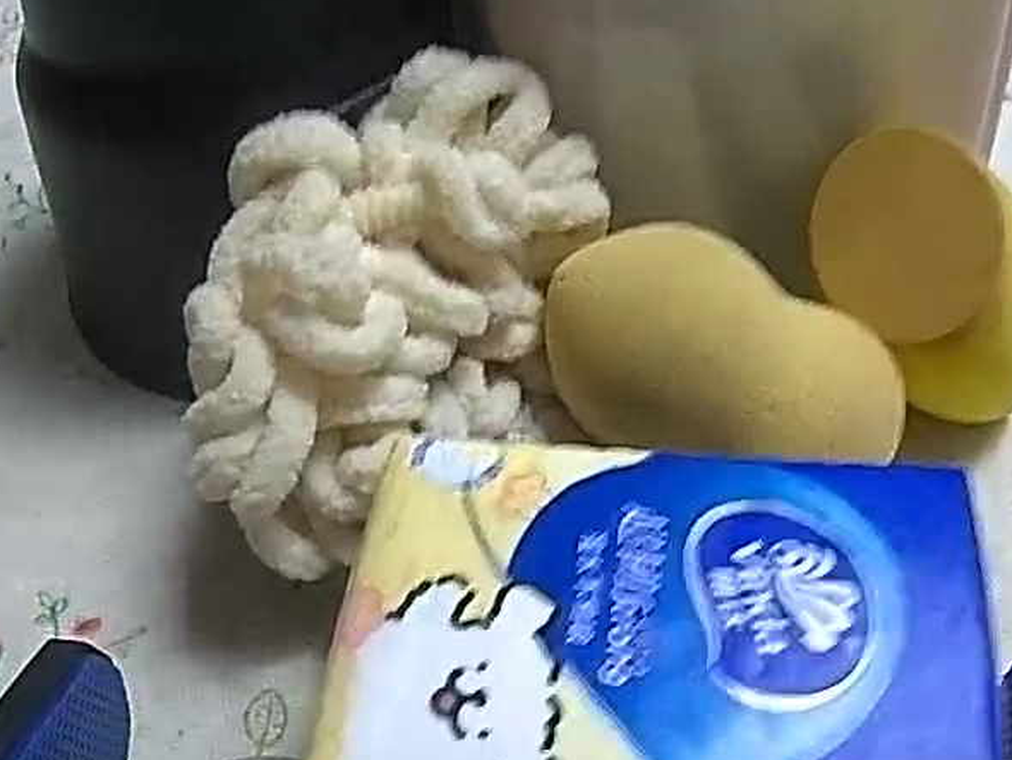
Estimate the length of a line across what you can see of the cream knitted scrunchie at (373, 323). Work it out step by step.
Physical span ≈ 7.8 cm
Edge pixels: (322, 581), (446, 48)
Span in pixels = √((446 − 322)² + (581 − 48)²) = 547 px
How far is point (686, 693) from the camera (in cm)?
10.3
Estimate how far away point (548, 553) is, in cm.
11.5
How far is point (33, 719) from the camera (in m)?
0.094
